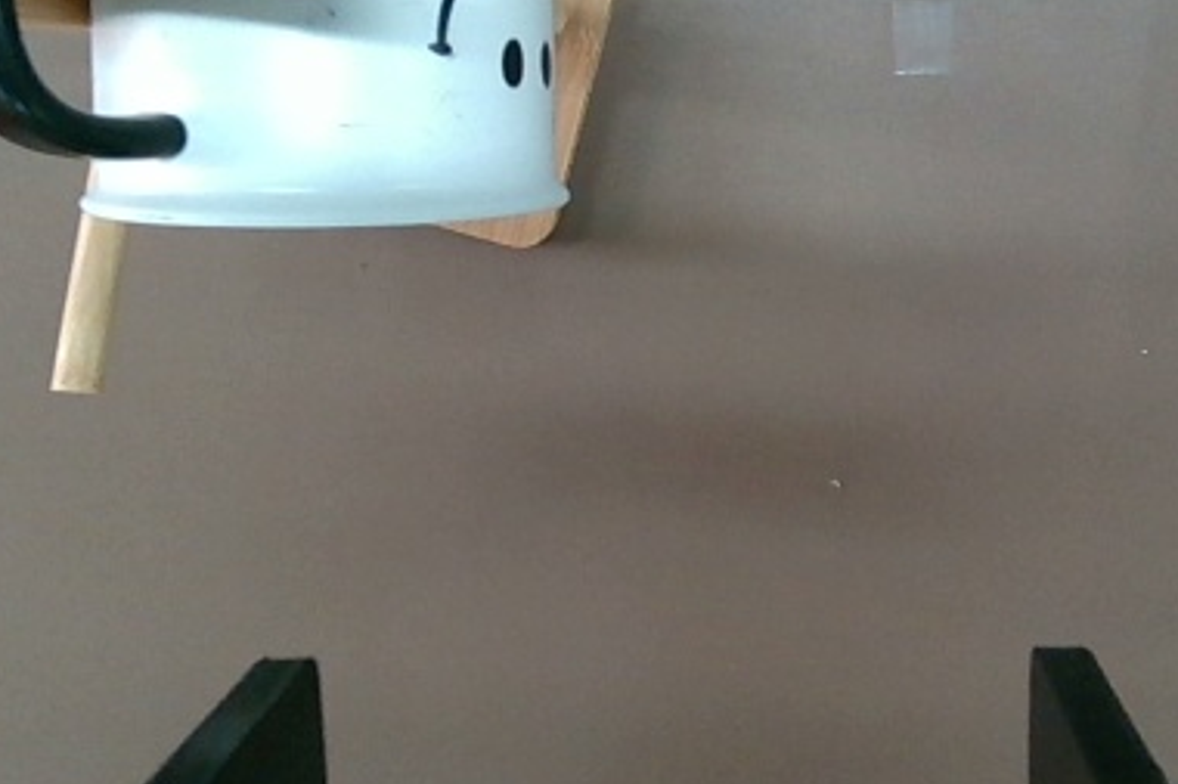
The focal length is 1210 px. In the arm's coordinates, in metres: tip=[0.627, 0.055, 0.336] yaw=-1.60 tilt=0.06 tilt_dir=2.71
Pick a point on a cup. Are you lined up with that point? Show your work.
Cup: at (395, 106)
Where the gripper would land: (755, 258)
Error right in the picture ~ -0.053 m
Error up in the picture ~ 0.076 m
Picture right, in the arm's axes = (cos(yaw), sin(yaw)) = (cos(-1.60), sin(-1.60)) = (-0.029, -1.000)
Picture up, in the arm's axes = (-sin(yaw), cos(yaw)) = (1.000, -0.029)
Move = error right * picture right + error up * picture up = -0.053 * (-0.029, -1.000) + 0.076 * (1.000, -0.029) = (0.078, 0.051) m
New position = tip + move = (0.627, 0.055) + (0.078, 0.051) = (0.705, 0.106) m
Distance to move = sqrt(0.078**2 + 0.051**2) = 0.093 m
Lined up (within 0.02 m)? 0.093 >= 0.02, so no
